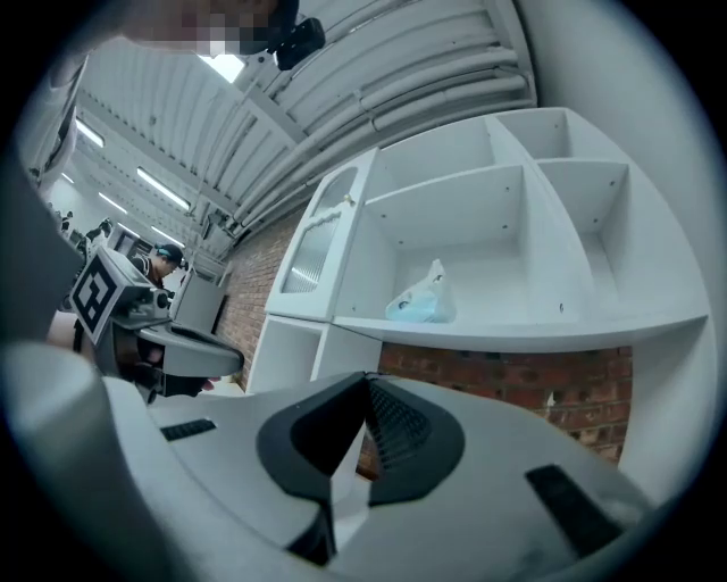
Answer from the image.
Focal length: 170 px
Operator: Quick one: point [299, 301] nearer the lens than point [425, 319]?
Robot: no
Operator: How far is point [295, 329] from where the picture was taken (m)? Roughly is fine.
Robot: 0.55 m
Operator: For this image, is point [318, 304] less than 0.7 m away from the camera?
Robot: yes
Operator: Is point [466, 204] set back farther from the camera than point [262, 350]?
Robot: no
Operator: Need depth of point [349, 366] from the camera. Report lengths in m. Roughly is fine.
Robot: 0.37 m
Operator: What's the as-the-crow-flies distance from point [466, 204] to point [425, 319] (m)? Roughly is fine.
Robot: 0.31 m
